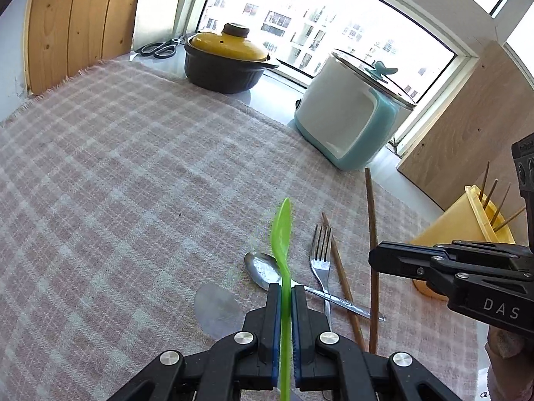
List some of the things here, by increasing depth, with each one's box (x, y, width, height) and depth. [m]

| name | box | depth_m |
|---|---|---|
| metal spoon | [244, 252, 142, 71] | 0.206 |
| metal fork | [309, 224, 23, 107] | 0.251 |
| white electric pot | [295, 50, 119, 120] | 0.295 |
| black pot with yellow lid | [184, 23, 95, 70] | 0.297 |
| black scissors | [138, 38, 45, 21] | 0.390 |

